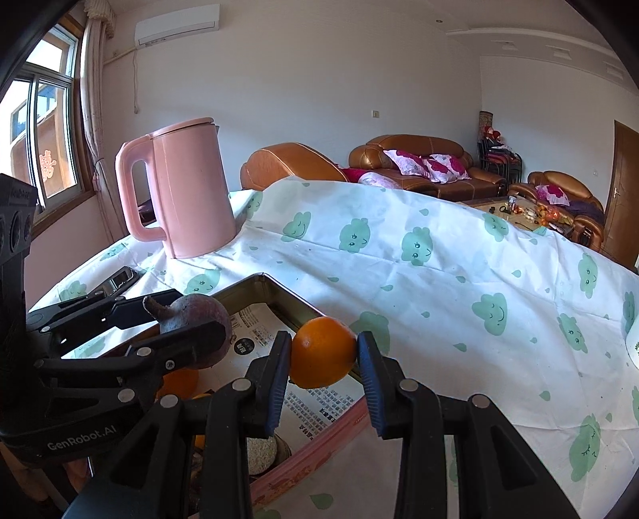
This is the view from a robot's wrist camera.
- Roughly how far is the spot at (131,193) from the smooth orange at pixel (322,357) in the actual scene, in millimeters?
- 350 millimeters
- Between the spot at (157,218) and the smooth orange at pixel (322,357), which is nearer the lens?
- the smooth orange at pixel (322,357)
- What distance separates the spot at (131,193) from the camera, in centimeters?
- 26.0 centimeters
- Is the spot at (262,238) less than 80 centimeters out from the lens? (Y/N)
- Y
